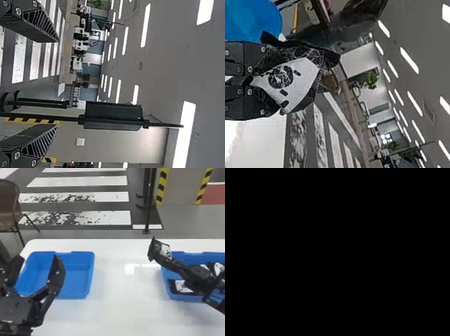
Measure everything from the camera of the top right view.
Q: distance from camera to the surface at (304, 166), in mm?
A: Somewhere near 2174 mm.
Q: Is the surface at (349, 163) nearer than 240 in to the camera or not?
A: yes
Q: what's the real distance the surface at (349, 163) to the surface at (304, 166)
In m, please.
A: That's roughly 2.221 m.
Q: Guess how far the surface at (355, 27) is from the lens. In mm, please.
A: I'd say 1466 mm.
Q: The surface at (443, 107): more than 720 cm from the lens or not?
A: no
